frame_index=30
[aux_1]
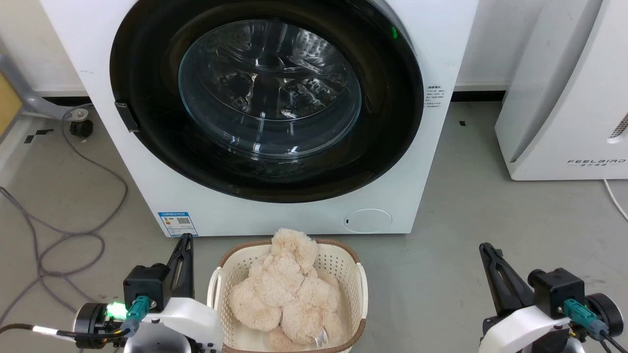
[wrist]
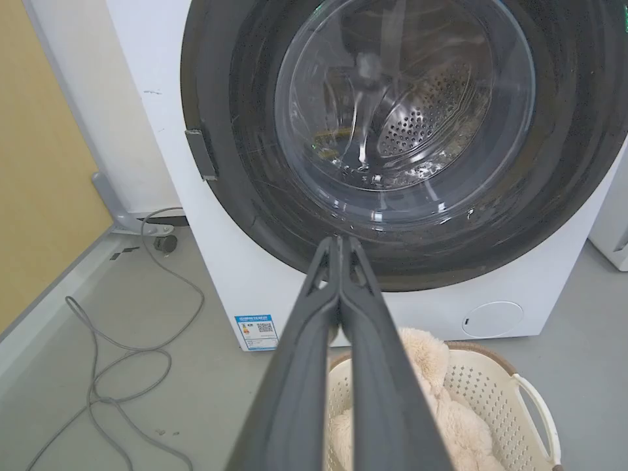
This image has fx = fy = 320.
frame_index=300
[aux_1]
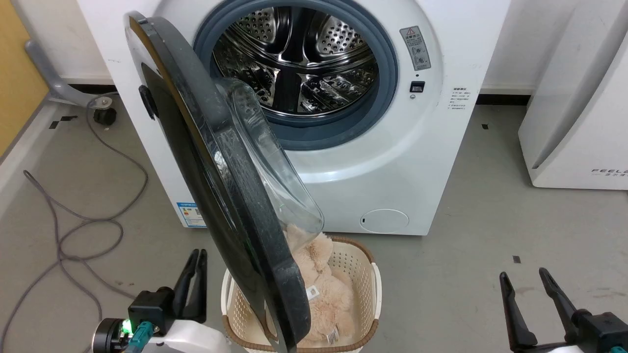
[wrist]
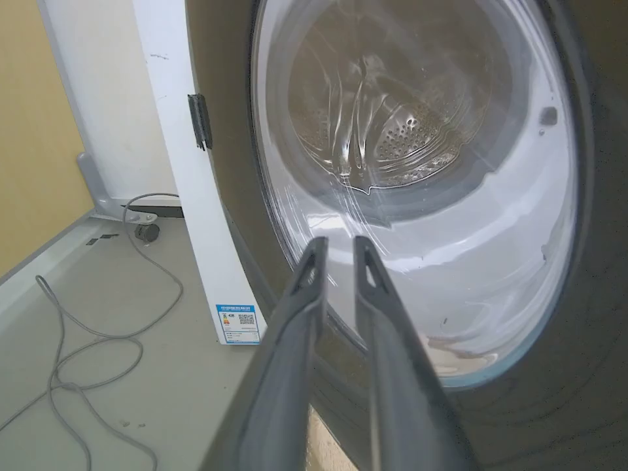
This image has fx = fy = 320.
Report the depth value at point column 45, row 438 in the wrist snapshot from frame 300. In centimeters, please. 55.6 cm
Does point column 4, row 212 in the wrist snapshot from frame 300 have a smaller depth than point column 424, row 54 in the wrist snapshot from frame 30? no
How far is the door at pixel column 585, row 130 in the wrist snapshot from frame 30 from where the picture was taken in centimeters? 30.9 cm
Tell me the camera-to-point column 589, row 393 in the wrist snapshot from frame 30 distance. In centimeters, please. 51.8 cm
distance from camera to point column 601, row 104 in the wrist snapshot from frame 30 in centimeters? 29.1 cm
